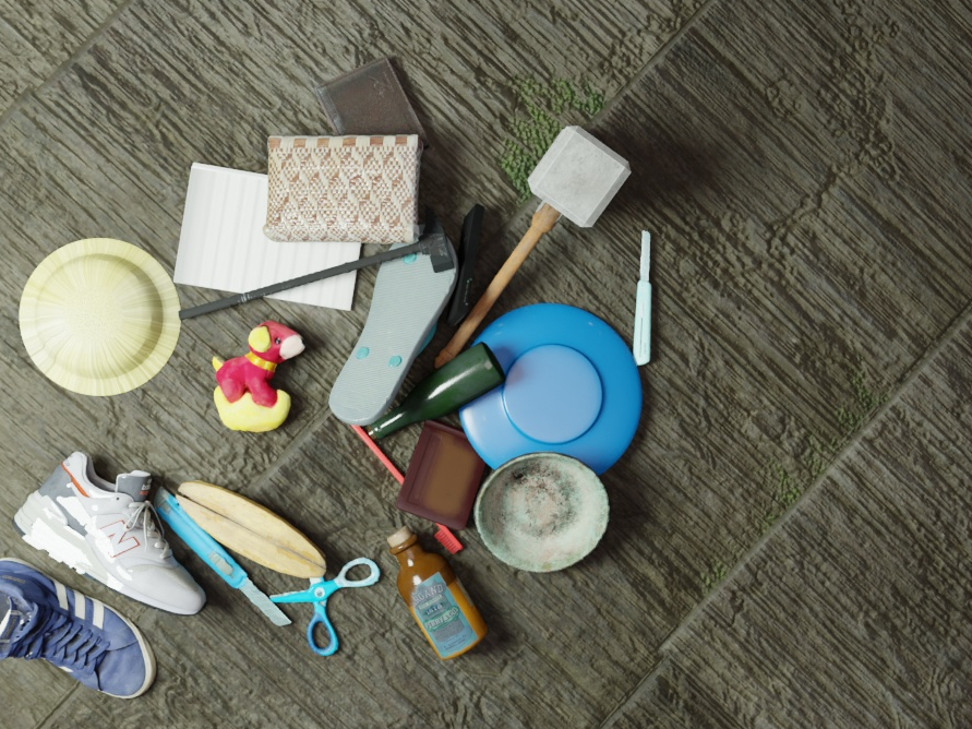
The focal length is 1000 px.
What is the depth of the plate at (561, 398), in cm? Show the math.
Edge pixels: (460, 410), (642, 409)
True span parallel to the image plane ≈ 21.8 cm
Span in pixels = √((642 − 460)² + (410 − 409)²) = 182 px
Depth = focal length × true span ÷ span in pixels = 1000 × 21.8 ÷ 182 = 119.8 cm
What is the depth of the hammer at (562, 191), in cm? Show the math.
Edge pixels: (602, 142), (440, 366)
True span parallel to the image plane ≈ 32.1 cm
Span in pixels = √((602 − 440)² + (366 − 142)²) = 276 px
Depth = focal length × true span ÷ span in pixels = 1000 × 32.1 ÷ 276 = 116.3 cm
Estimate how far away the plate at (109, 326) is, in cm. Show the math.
Edge pixels: (18, 319), (180, 319)
True span parallel to the image plane ≈ 18.8 cm
Span in pixels = 180 − 18 = 162 px
Depth = focal length × true span ÷ span in pixels = 1000 × 18.8 ÷ 162 = 116.0 cm
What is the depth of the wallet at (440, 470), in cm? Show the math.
Edge pixels: (461, 431), (429, 520)
True span parallel to the image plane ≈ 11.2 cm
Span in pixels = √((461 − 429)² + (520 − 431)²) = 95 px
Depth = focal length × true span ÷ span in pixels = 1000 × 11.2 ÷ 95 = 117.9 cm
